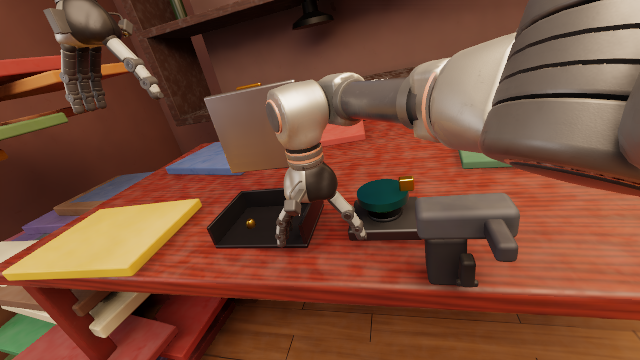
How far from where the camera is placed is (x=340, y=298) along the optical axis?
459 mm

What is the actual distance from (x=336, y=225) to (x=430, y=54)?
1.780 meters

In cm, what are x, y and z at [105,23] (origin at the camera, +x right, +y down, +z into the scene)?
(-33.6, -24.5, 42.8)

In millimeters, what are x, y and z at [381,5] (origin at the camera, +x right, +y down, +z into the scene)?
(412, -1168, 1831)

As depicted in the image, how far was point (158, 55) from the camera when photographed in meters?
1.907

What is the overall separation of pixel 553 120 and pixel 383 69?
2.083 metres

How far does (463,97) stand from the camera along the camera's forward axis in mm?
194

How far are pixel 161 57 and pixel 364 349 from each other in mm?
2179

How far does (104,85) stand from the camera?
2.443 meters

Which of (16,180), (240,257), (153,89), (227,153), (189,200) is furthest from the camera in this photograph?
(16,180)

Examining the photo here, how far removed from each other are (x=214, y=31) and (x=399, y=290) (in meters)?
2.391

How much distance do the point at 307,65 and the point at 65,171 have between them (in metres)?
2.038

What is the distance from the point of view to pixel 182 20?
5.626 ft

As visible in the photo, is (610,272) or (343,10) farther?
(343,10)

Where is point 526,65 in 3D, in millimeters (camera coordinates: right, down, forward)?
(100, -55, 132)

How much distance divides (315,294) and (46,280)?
69.4 cm

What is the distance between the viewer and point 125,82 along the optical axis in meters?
2.635

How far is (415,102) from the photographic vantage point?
0.844ft

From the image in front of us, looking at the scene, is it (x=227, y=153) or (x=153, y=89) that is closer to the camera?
(x=153, y=89)

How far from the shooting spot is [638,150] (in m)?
0.091

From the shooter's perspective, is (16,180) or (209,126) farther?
(209,126)

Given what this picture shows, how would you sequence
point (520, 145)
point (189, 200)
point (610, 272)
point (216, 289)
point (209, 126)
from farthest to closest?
point (209, 126), point (189, 200), point (216, 289), point (610, 272), point (520, 145)

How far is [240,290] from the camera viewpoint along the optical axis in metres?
0.512
